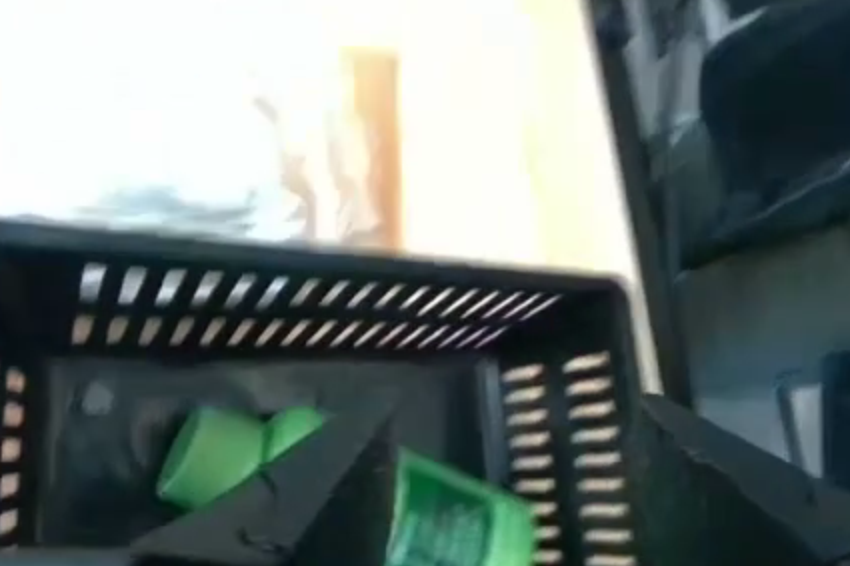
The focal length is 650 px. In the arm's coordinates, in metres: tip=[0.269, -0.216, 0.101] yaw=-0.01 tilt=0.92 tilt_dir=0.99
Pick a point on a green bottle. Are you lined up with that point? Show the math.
Green bottle: pixel (413, 533)
Where the gripper would land, going straight down: (306, 484)
Offset right in the image ~ 0.019 m
Offset up in the image ~ -0.013 m
Image right, in the arm's axes = (cos(yaw), sin(yaw)) = (cos(-0.01), sin(-0.01)) = (1.000, -0.010)
Image up, in the arm's axes = (-sin(yaw), cos(yaw)) = (0.010, 1.000)
Move = offset right * image right + offset up * image up = 0.019 * (1.000, -0.010) + (-0.013) * (0.010, 1.000) = (0.019, -0.013) m
New position = tip + move = (0.269, -0.216) + (0.019, -0.013) = (0.288, -0.229) m
Length of the move = sqrt(0.019**2 + (-0.013)**2) = 0.023 m
Lined up (within 0.02 m)? 0.023 >= 0.02, so no
